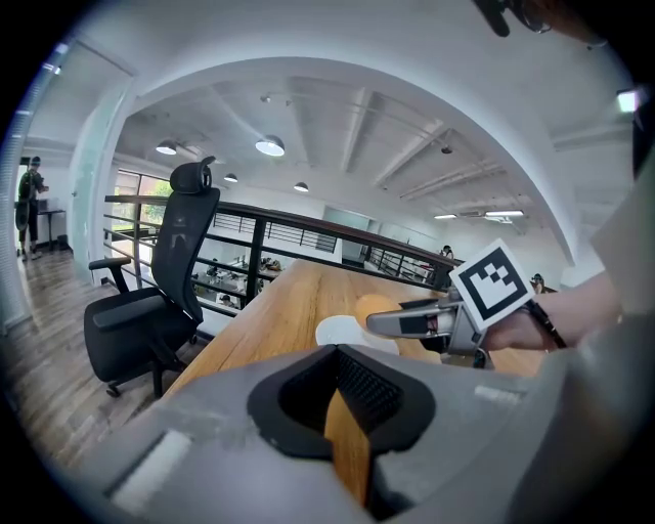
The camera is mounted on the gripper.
<question>Between the spot at pixel (x=290, y=220) and the spot at pixel (x=248, y=128), what's closest to the camera?</question>
<answer>the spot at pixel (x=290, y=220)</answer>
<question>What is the distance between the camera and the spot at pixel (x=435, y=148)? (Unit: metres)</question>
<answer>2.68 m</answer>
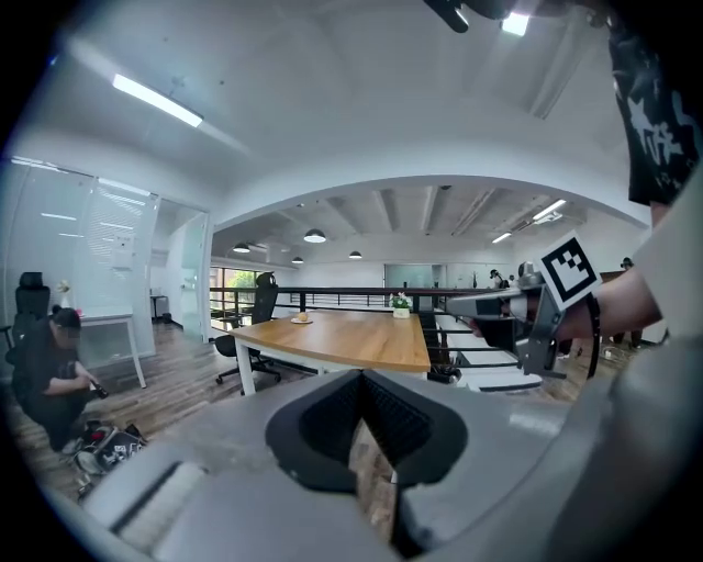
<question>Between the spot at pixel (x=290, y=347) and the spot at pixel (x=255, y=202), what's closest to the camera?</question>
<answer>the spot at pixel (x=290, y=347)</answer>
<question>What is the distance between the camera and the spot at pixel (x=208, y=204)? (Unit: metres)</question>
<answer>2.32 m</answer>
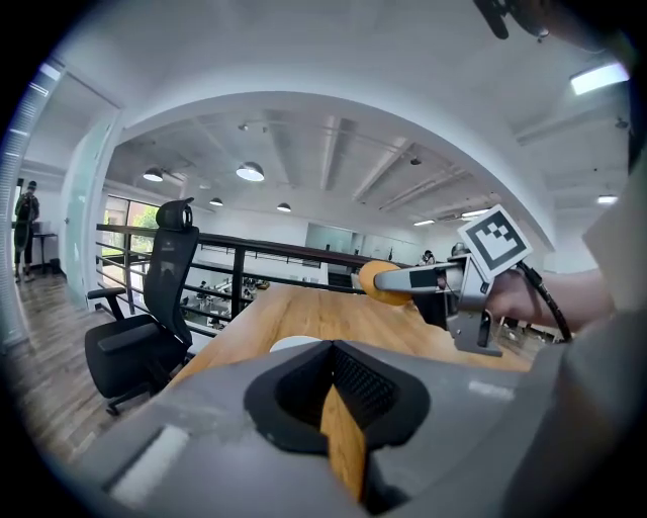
<question>Between the spot at pixel (x=406, y=190) and the spot at pixel (x=384, y=325), what's closest to the camera?</question>
<answer>the spot at pixel (x=384, y=325)</answer>
<question>What is the distance between the camera and the spot at pixel (x=342, y=159)? (Unit: metres)</question>
<answer>3.86 m</answer>
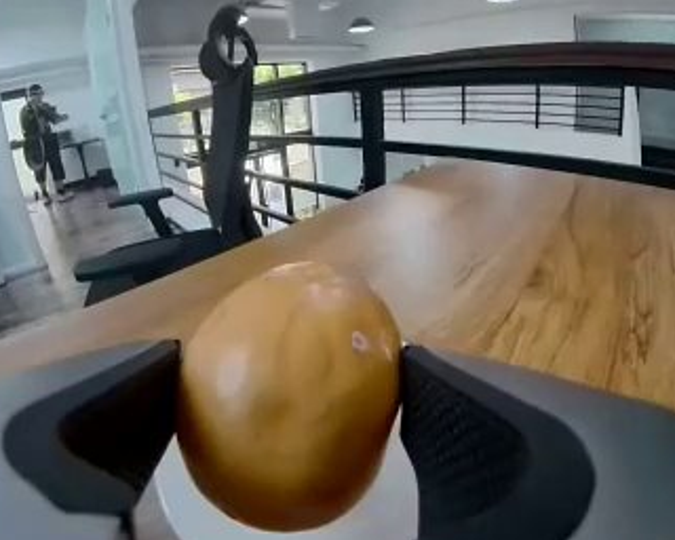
<question>Between the spot at pixel (x=233, y=279) and the spot at pixel (x=374, y=117), what's closest to the camera?</question>
<answer>the spot at pixel (x=233, y=279)</answer>
<question>What is the distance between the camera and the spot at pixel (x=131, y=180)? (Unit: metres)</question>
<answer>2.30 m</answer>
